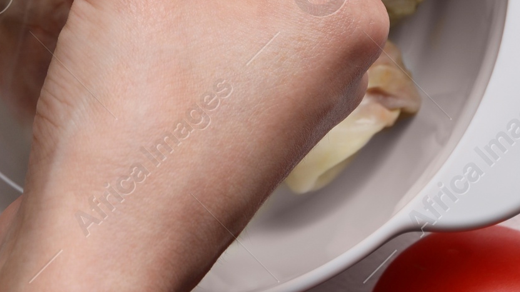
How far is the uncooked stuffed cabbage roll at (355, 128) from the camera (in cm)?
71.9
